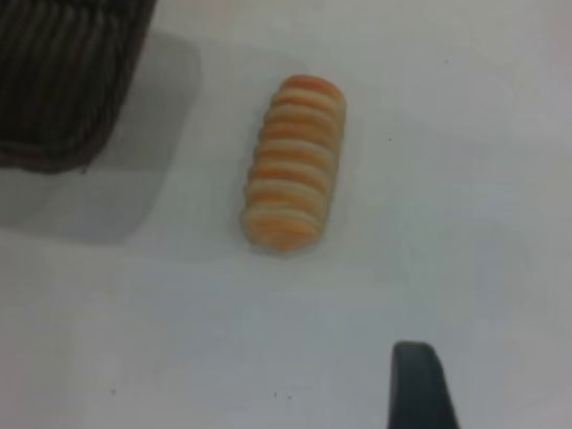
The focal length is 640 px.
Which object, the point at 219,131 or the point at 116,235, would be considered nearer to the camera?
the point at 116,235

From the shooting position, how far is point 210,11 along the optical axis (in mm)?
584

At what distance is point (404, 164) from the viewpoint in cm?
51.5

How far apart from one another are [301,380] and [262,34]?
1.010ft

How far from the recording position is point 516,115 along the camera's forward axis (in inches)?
21.24

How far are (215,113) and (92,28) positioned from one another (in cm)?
12.5

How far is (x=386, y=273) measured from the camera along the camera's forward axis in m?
0.472

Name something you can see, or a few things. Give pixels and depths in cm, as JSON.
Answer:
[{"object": "bread", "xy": [292, 161], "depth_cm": 46.7}]

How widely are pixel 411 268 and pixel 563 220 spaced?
12.8cm

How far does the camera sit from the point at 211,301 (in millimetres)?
459

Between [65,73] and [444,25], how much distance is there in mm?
330

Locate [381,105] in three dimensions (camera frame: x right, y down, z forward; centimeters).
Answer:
(8.0, -9.2, 54.1)

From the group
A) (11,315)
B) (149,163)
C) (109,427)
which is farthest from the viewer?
(149,163)

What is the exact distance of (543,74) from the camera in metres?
0.559

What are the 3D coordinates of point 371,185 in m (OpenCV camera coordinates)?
(0.068, -0.023, 0.506)

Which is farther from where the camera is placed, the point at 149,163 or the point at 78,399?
the point at 149,163

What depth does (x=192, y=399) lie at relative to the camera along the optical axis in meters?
0.428

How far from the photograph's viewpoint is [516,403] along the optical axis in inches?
16.98
